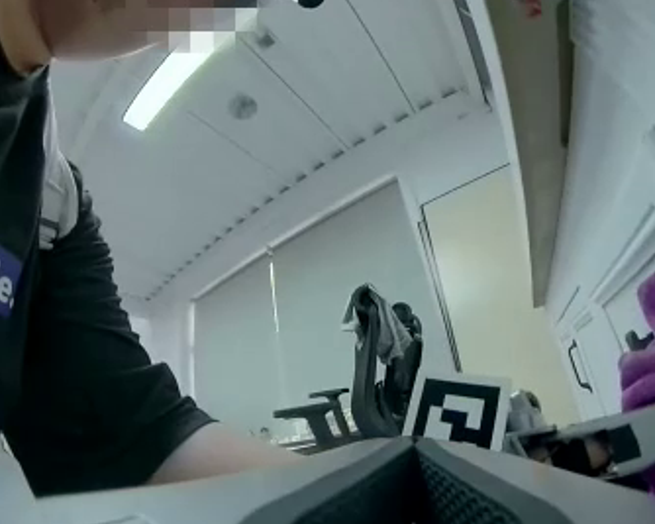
farther-by the spot at pixel column 248, row 154 vs the spot at pixel column 555, row 283: 2.4 meters
farther-by the spot at pixel column 226, row 216 vs the spot at pixel column 350, row 67: 1.4 meters
the spot at pixel column 444, row 138 depth value: 2.5 meters
